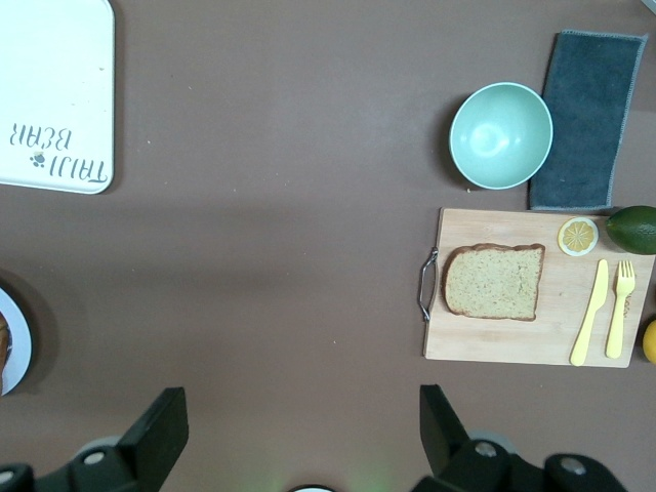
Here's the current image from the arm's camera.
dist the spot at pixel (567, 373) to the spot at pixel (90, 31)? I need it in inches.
33.9 in.
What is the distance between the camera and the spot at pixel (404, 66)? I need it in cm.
53.8 cm.
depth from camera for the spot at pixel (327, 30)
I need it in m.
0.526 m.
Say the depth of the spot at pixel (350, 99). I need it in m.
0.545 m.
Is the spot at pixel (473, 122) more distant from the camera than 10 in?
Yes.
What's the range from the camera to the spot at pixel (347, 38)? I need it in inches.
20.8 in.
